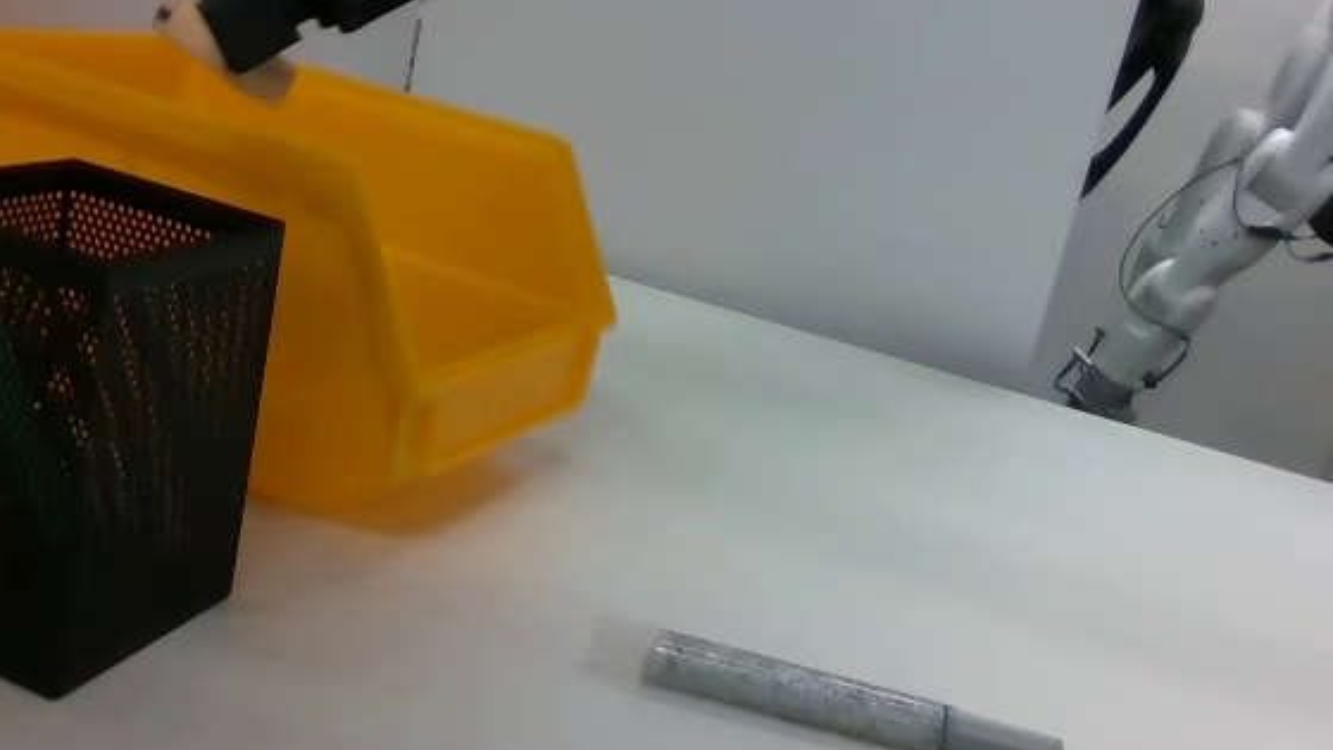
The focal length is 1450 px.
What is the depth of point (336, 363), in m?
0.441
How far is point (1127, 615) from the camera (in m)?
0.527
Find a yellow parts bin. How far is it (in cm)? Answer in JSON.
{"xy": [446, 303], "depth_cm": 55.9}
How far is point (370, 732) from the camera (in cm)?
36.0
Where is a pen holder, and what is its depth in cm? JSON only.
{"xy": [65, 334], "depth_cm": 32.6}
